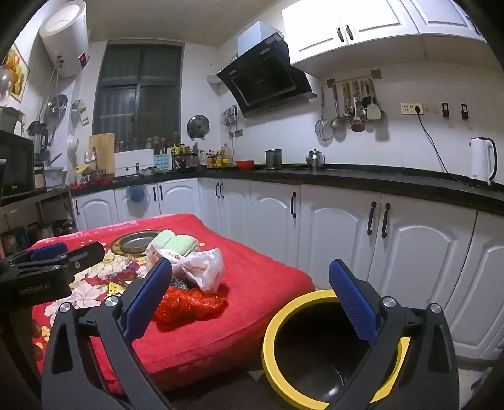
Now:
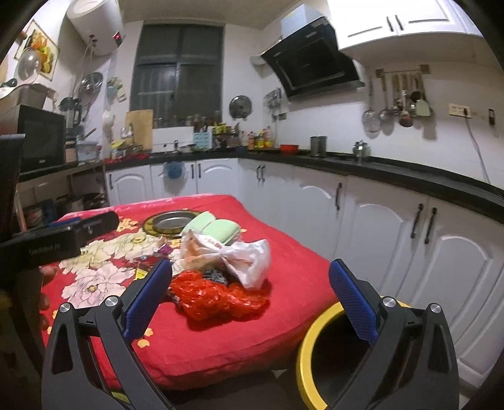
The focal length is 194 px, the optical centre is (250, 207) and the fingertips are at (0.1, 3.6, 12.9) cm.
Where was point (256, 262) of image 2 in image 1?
[209, 266]
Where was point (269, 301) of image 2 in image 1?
[227, 301]
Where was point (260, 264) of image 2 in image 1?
[213, 268]
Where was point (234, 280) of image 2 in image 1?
[193, 286]
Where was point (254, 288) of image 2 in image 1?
[211, 290]
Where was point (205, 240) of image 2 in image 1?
[166, 253]
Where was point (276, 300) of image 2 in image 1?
[234, 300]
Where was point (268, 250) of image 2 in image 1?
[220, 256]
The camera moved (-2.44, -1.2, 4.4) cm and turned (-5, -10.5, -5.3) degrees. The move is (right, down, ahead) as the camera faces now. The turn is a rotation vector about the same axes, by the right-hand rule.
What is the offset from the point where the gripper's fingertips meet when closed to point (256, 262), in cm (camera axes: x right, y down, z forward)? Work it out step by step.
Same point in image 1: (209, 266)
Lens distortion: too large to triangulate
Depth by eye ≈ 26.2 cm
Right of the camera ≈ 0.8 cm
Down from the camera ≈ 7.6 cm
From the fingertips = (right, down, depth) - fingertips = (0.8, 7.6, 26.2) - (0.1, 3.6, 12.9) = (0.7, 4.0, 13.3) cm
Is that point where the fingertips would close? no
